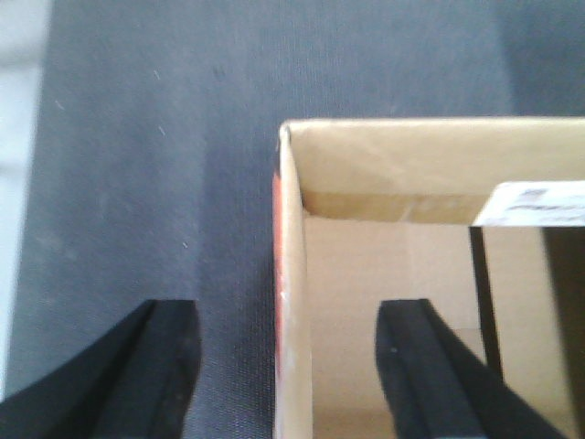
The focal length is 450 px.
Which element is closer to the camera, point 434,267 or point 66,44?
point 434,267

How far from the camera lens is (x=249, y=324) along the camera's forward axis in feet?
0.943

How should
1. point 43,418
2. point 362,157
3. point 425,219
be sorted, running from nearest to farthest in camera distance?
point 43,418 < point 362,157 < point 425,219

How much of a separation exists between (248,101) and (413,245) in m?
0.155

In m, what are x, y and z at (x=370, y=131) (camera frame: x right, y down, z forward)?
(0.035, -0.027, 0.177)

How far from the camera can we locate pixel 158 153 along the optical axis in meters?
0.324

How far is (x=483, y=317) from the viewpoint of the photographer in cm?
27.7

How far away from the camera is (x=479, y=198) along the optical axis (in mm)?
220

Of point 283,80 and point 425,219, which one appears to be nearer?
point 425,219

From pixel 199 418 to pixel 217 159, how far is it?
16.7 cm

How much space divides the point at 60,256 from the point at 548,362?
12.42 inches

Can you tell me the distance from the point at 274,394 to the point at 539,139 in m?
0.203

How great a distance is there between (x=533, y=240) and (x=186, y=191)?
228mm

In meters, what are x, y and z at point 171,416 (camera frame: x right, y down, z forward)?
(-0.020, 0.038, 0.081)

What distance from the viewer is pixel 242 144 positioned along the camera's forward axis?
32.2 centimetres

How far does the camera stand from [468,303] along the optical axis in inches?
11.00

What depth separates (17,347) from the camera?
297mm

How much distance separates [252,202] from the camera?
0.310 m

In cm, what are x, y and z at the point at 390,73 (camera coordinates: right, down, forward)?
(8.0, -9.4, 33.6)

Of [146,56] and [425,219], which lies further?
[146,56]

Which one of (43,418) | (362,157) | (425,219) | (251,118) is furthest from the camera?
(251,118)

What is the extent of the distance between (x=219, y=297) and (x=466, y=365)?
0.226m

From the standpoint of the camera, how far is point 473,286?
0.282 m
